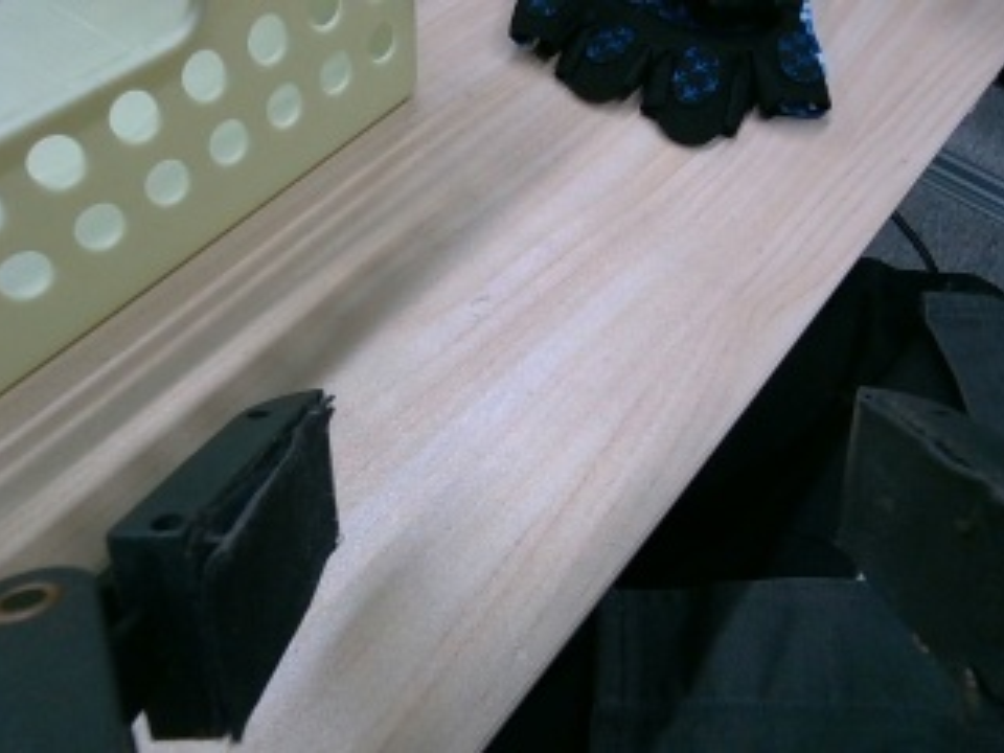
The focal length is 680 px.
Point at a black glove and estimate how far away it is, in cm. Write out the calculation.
Position in the image: (720, 54)
Endpoints: (556, 72), (820, 72)
Span in the image = 820 − 556 = 264 px
Physical span ≈ 7.2 cm
Depth = focal length × physical span / span in the image = 680 × 7.2 / 264 = 18.5 cm
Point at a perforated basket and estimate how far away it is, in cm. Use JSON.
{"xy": [95, 127], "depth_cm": 11.2}
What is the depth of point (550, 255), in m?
0.158
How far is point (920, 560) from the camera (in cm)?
7.8
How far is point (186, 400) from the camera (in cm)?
13.3
